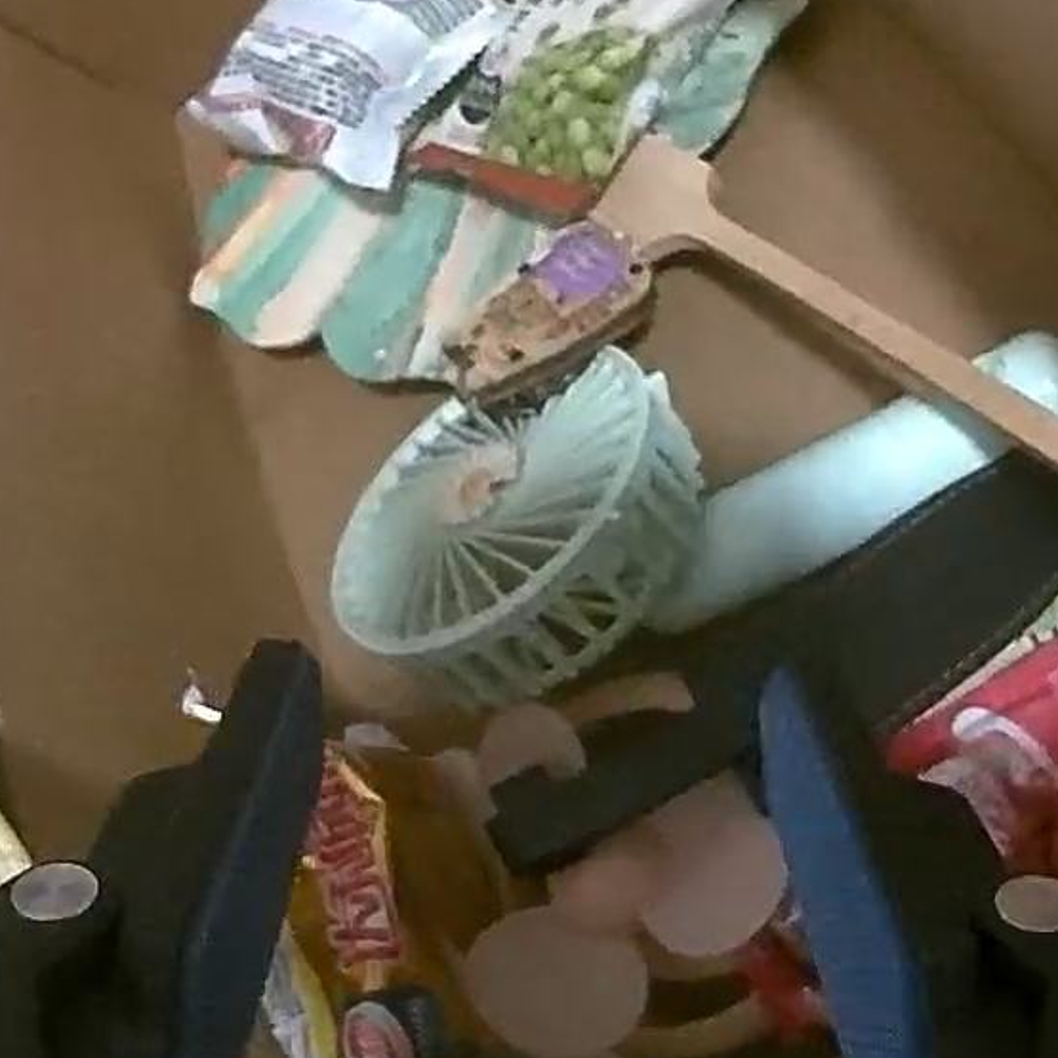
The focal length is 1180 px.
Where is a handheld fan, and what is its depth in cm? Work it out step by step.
Position in the image: (509, 534)
Edge pixels: (373, 654), (676, 408)
Apparent size = √((676 − 373)² + (654 − 408)²) = 390 px
Real size ≈ 7.9 cm
Distance = focal length × real size ÷ apparent size = 1180 × 7.9 ÷ 390 = 23.9 cm
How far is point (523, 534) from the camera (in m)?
0.231
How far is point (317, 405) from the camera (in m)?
0.337
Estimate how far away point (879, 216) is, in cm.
26.2
